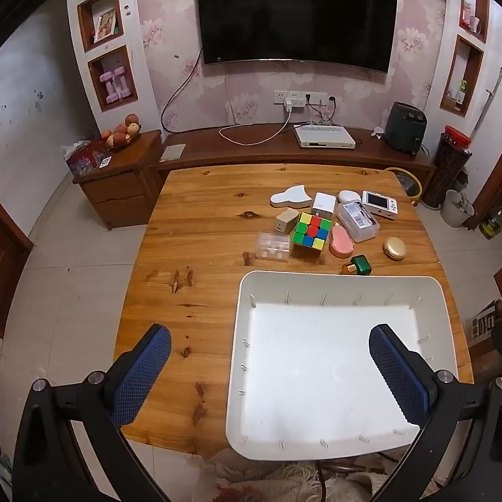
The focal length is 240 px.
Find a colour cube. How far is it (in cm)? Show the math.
Position in the image: (311, 232)
Edge pixels: (295, 227), (327, 236)
Span in pixels = √((327 - 295)² + (236 - 227)²) = 33 px
Actual span ≈ 5.6 cm
Distance from the camera = focal length · actual span / span in pixels = 240 · 5.6 / 33 = 40.7 cm
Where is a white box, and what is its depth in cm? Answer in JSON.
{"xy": [311, 384], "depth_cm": 30.4}
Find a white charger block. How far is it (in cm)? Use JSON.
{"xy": [324, 204], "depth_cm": 47.1}
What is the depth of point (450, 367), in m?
0.24
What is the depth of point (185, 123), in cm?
128.1
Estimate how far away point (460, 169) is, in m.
1.10
